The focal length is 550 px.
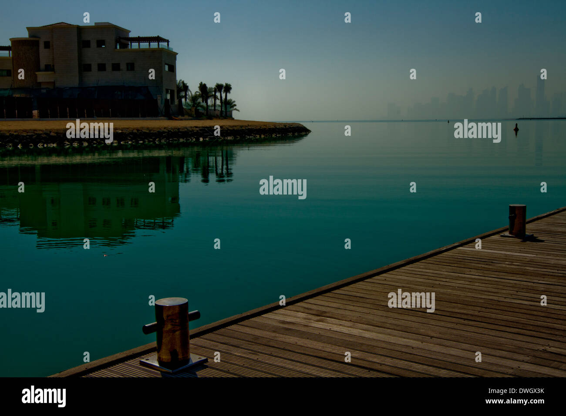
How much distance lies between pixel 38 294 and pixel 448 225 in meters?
12.5

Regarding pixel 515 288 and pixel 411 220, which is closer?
pixel 515 288

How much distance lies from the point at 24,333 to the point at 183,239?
692 cm

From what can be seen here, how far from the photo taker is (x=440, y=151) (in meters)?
58.9

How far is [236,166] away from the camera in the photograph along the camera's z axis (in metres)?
37.9

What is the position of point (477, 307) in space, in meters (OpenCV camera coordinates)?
(2.62, 1.34, 7.38)

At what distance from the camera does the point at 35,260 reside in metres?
13.0

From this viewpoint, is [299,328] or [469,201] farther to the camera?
[469,201]

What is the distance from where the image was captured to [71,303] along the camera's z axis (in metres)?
10.0

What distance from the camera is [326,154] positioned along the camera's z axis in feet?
173

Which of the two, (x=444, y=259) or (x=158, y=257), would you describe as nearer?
(x=444, y=259)

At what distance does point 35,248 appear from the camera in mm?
14242

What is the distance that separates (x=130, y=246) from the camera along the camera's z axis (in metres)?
14.5

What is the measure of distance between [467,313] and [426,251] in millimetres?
7119

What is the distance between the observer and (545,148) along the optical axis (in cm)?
6197

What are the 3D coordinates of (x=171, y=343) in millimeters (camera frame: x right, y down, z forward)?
(-1117, 1361, 5484)

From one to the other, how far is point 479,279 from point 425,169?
94.0ft

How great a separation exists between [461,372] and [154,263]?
8742 mm

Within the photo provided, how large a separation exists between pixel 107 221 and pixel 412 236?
9.80 meters

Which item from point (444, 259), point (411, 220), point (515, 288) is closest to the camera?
point (515, 288)

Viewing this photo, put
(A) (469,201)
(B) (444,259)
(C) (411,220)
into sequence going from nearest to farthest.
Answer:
(B) (444,259) < (C) (411,220) < (A) (469,201)

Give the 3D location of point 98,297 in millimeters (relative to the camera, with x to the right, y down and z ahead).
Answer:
(-3463, 1677, 10273)

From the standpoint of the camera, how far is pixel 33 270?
39.7 ft
